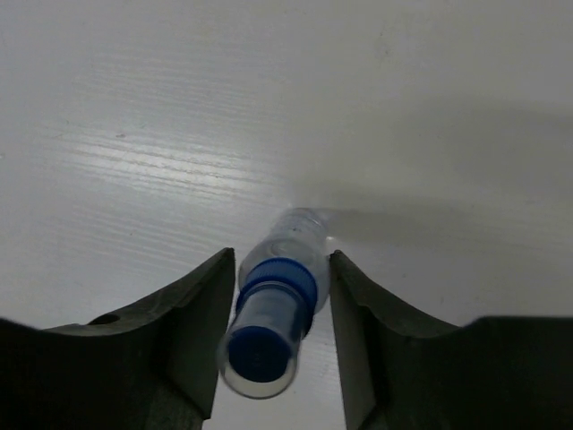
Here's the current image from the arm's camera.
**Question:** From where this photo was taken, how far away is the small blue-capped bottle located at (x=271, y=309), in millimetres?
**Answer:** 79 mm

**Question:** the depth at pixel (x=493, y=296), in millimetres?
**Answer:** 194 mm

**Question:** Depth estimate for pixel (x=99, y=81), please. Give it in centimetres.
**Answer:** 19.4 cm

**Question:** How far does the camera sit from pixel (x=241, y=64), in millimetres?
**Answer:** 187 mm

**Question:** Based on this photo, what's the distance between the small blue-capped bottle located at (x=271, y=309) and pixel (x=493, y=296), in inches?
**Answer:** 6.5 in

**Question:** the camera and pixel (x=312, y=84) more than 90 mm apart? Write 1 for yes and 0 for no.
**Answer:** 1

